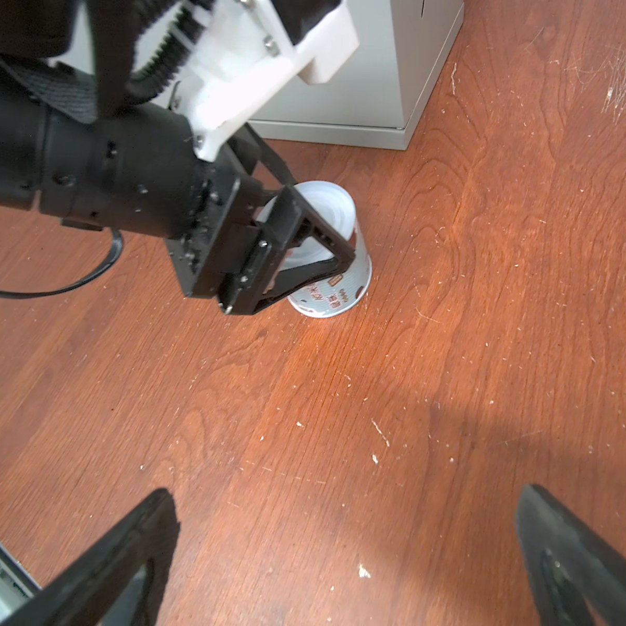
What lateral correction lines the TCP up with the white can? (Unit: mm) Roughly is fine.
Left by 11 mm.

Would the gripper still be short of the white can after advancing 98 mm in the direction it points? Return a boolean.
True

